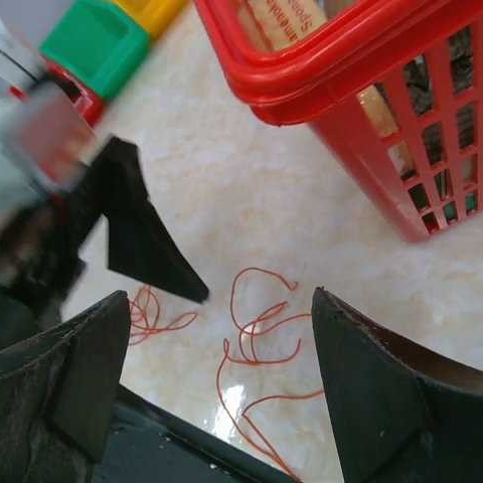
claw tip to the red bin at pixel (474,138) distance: 151 millimetres
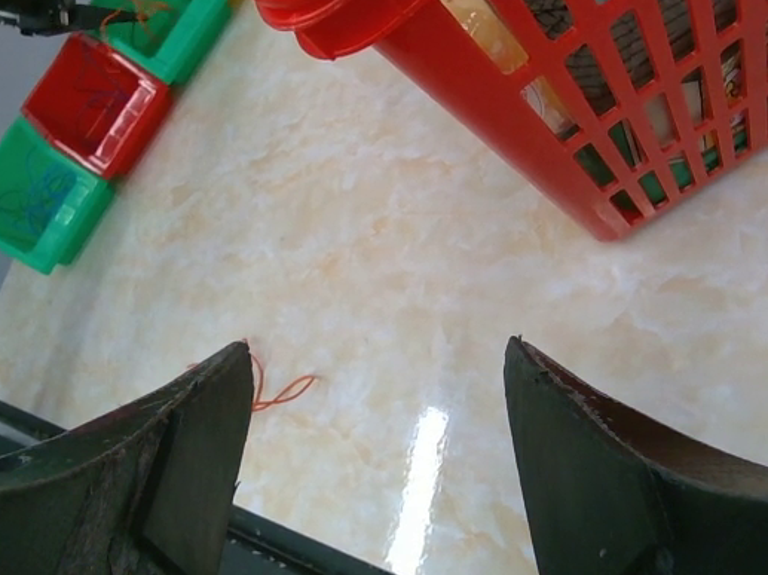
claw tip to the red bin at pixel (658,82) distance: 140 millimetres
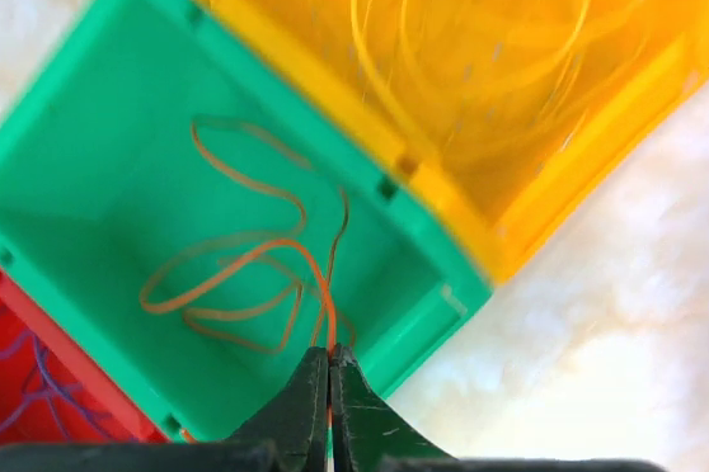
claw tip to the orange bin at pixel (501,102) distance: 143 millimetres
